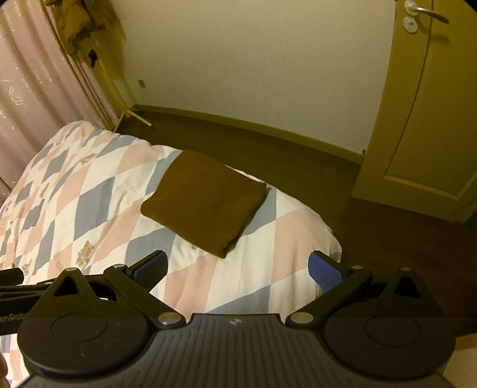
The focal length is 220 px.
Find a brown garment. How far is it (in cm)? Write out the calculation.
Position in the image: (202, 200)
Opposite edges: (182, 237), (225, 165)
Size in pixels = √((225 - 182)² + (237 - 165)²) = 84 px
Real size ≈ 19.6 cm
Distance from the camera = focal length × real size / size in pixels = 220 × 19.6 / 84 = 51.3 cm
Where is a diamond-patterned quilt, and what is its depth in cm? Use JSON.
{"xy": [71, 209], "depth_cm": 52.9}
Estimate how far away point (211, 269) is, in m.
0.420
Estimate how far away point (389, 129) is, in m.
0.707
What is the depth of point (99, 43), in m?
1.176
